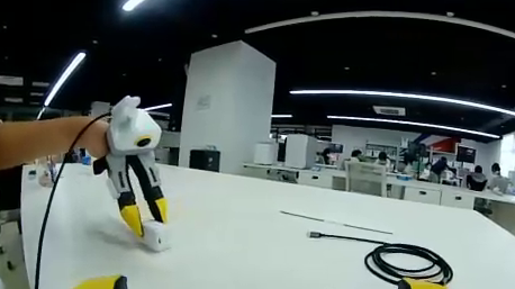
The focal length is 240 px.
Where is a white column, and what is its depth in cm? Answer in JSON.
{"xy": [229, 83], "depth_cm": 321.9}
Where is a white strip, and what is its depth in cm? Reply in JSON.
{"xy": [357, 118], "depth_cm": 520.2}
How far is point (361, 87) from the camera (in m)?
4.45
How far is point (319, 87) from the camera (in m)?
4.74
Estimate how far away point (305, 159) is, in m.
2.70
